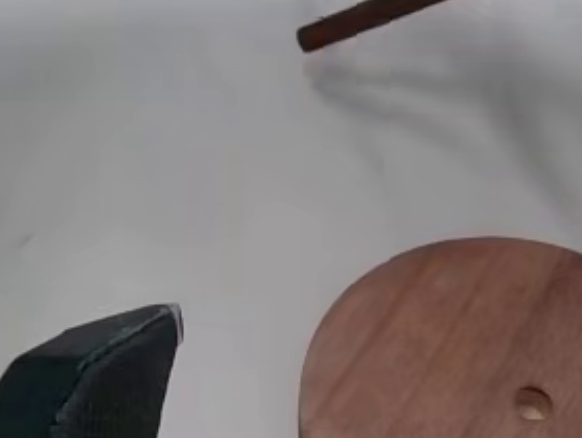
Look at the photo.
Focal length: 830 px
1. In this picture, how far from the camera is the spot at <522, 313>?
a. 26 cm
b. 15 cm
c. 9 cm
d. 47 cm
a
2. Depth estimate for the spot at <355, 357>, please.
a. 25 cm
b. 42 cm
a
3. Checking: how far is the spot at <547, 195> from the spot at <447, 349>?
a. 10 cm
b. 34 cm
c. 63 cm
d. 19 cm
a
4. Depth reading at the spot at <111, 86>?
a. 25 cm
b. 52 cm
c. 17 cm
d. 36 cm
d
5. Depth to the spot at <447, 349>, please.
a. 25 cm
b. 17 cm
a
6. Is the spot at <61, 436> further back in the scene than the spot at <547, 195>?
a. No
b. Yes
a
